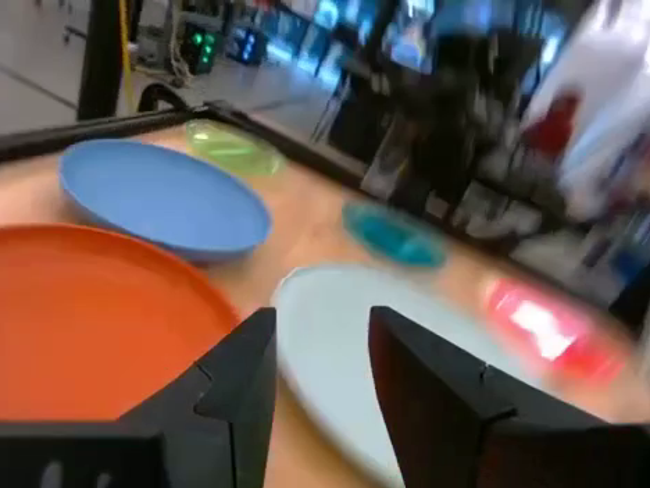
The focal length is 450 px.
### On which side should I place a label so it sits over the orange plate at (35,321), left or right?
left

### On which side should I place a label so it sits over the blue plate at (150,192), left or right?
left

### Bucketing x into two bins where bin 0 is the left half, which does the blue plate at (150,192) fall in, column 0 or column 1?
column 0

